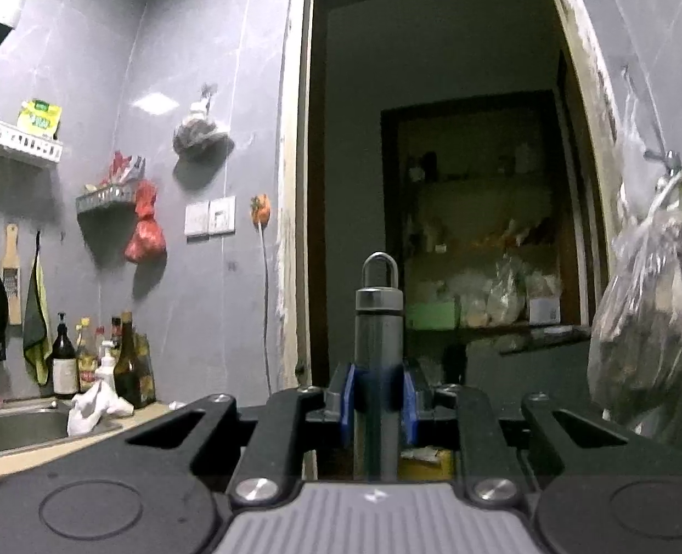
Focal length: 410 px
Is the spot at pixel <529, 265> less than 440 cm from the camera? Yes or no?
Yes.

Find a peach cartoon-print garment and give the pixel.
Not in this picture.

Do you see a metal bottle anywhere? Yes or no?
Yes.

